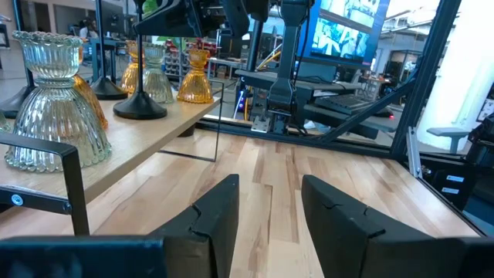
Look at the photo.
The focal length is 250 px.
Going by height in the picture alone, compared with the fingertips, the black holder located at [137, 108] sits higher.
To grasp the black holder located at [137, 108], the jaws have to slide left.
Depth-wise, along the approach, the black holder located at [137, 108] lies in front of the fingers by 31.1cm.
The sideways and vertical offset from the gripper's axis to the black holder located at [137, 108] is 19.7cm to the left and 3.5cm down.
